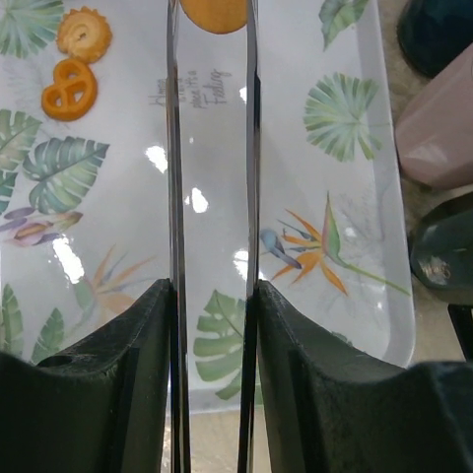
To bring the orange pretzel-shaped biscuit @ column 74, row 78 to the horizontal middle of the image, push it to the right.
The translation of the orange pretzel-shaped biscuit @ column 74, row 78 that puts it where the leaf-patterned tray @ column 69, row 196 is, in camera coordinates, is 0.3 cm to the left, 8.8 cm down and 0.1 cm back.
